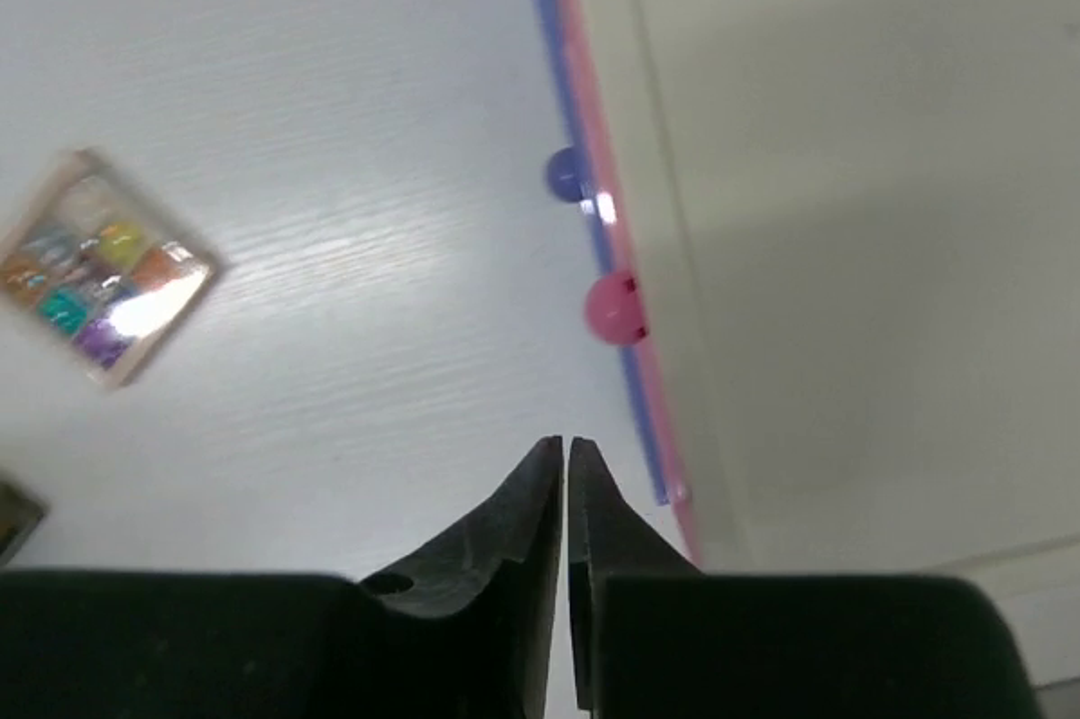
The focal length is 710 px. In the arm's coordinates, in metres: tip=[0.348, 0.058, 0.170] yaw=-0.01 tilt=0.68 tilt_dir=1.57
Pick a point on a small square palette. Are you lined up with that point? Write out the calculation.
Small square palette: pixel (98, 265)
Spot straight below the gripper: (583, 337)
Offset right in the picture ≈ -0.199 m
Offset up in the picture ≈ 0.031 m
Picture right, in the arm's axes = (cos(yaw), sin(yaw)) = (cos(-0.01), sin(-0.01)) = (1.000, -0.010)
Picture up, in the arm's axes = (-sin(yaw), cos(yaw)) = (0.010, 1.000)
Move = offset right * picture right + offset up * picture up = -0.199 * (1.000, -0.010) + 0.031 * (0.010, 1.000) = (-0.199, 0.033) m
Target = tip + move = (0.348, 0.058) + (-0.199, 0.033) = (0.149, 0.091) m
Distance to move = sqrt((-0.199)^2 + 0.033^2) = 0.202 m
Lined up (within 0.02 m)? 0.202 >= 0.02, so no
